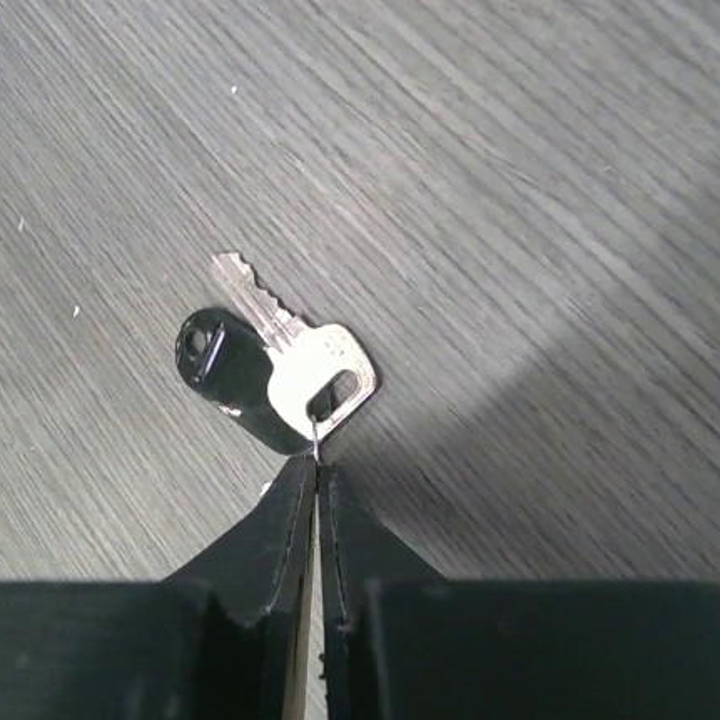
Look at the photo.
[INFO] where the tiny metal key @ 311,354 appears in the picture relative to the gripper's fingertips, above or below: Above.
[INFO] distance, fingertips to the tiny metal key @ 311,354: 0.028 metres.
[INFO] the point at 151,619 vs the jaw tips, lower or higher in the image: Lower.
